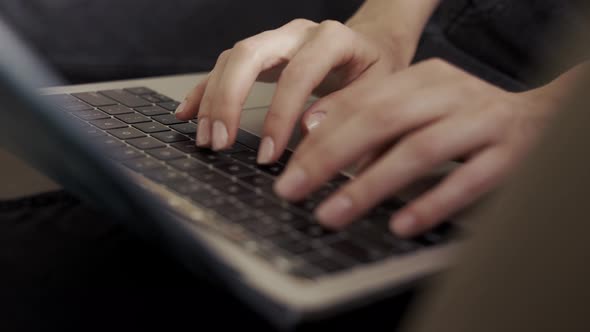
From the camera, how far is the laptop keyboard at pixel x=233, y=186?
56.3 centimetres.

